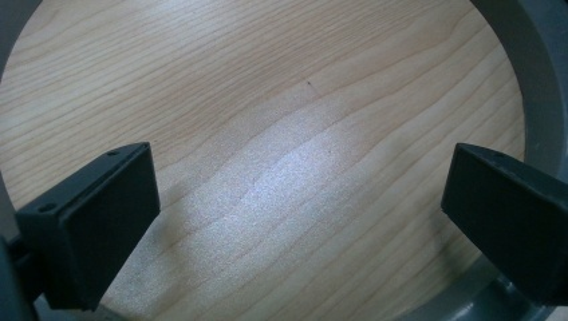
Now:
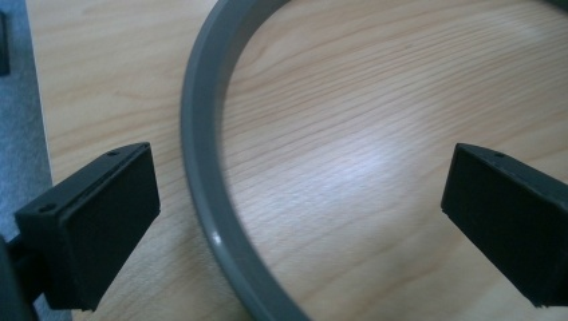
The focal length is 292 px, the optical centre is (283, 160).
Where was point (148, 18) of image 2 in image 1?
out of view
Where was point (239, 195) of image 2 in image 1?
[10, 173]
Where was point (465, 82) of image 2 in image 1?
[282, 19]
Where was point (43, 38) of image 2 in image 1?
out of view
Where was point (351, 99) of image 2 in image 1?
[153, 53]
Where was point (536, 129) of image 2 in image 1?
[352, 56]
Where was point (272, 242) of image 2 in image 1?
hidden
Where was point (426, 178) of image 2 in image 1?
[229, 122]
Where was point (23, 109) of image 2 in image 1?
out of view
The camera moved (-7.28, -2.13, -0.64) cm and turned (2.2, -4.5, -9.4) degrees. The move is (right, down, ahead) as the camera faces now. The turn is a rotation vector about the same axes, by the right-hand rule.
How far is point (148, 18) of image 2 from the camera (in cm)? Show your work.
In image 1: out of view, so can't triangulate
Depth by eye ≈ 16.0 cm
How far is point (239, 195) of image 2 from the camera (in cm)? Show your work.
In image 1: (10, 173)
Lens distortion: small
With the camera's turn undone = (10, 173) rotated by (-2.2, 4.5, 9.4) degrees = (51, 143)
Parallax in x = 51 - 239 = -188 px
Pixels from centre = 51 - 283 = -232 px
Depth = (focal length × move right - pixels from centre × move ahead) / parallax = (292 × (-7.28) - (-232) × (-0.64)) / (-188) = (-2125.76 - 148.48) / (-188) = -2274.24 / (-188) = 12.1 cm
